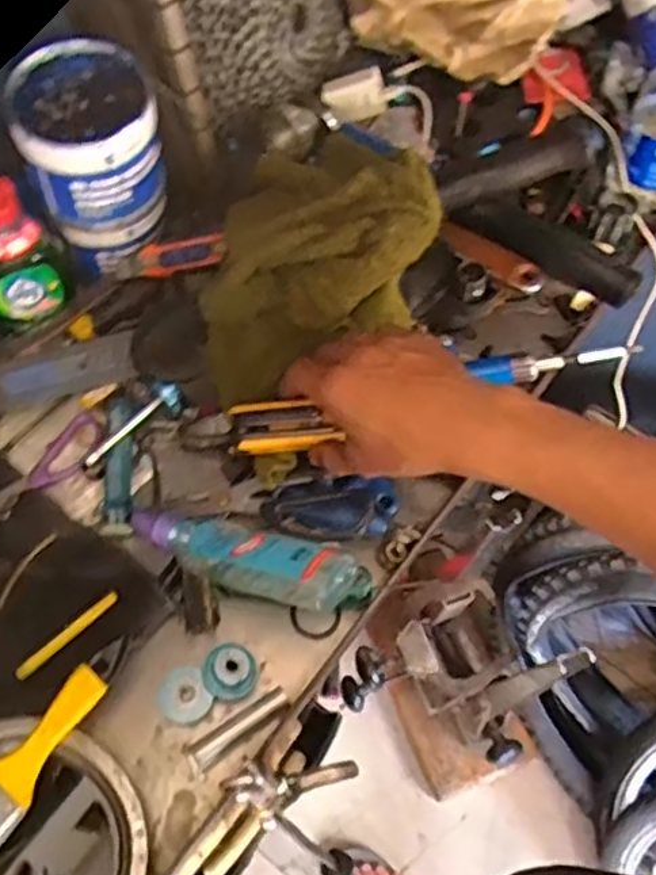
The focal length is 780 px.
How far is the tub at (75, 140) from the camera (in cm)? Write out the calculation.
Edge pixels: (44, 44), (142, 248)
Real size ≈ 17.3 cm
Apparent size = √((142 − 44)² + (248 − 44)²) = 226 px
Depth = focal length × real size / apparent size = 780 × 17.3 / 226 = 59.7 cm
